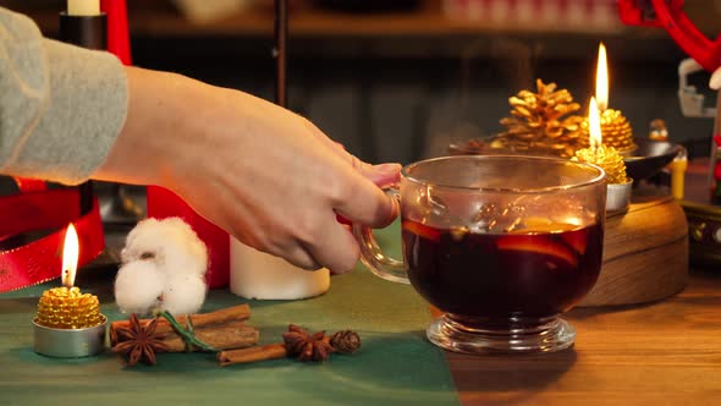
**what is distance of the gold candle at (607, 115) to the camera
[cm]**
It's roughly 115.4 cm from the lens.

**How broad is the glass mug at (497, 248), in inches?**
Roughly 4.2 in.

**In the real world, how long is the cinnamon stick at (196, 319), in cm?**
Roughly 8.0 cm at its longest.

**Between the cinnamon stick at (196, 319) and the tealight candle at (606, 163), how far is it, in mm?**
I get 264 mm.

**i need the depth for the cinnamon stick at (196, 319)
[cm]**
Somewhere near 102.8 cm.

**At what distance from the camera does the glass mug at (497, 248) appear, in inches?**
Maybe 38.6 in.

